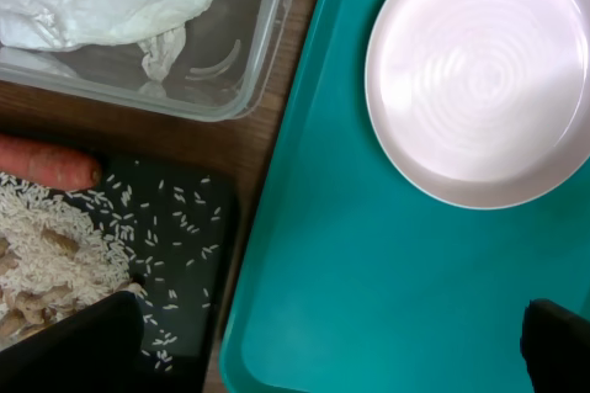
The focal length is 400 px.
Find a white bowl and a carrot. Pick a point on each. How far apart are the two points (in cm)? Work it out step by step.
White bowl: at (495, 62), depth ≈ 28.7 cm
Carrot: at (52, 165), depth ≈ 24.5 cm
Difference across the image ≈ 30.0 cm
Depth difference = 28.7 − 24.5 = 4.2 cm
Distance = √(difference across the image² + depth difference²) = √(30.0² + 4.2²) = 30.3 cm
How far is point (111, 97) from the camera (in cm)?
24.6
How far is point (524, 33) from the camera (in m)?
0.285
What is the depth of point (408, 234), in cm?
31.0
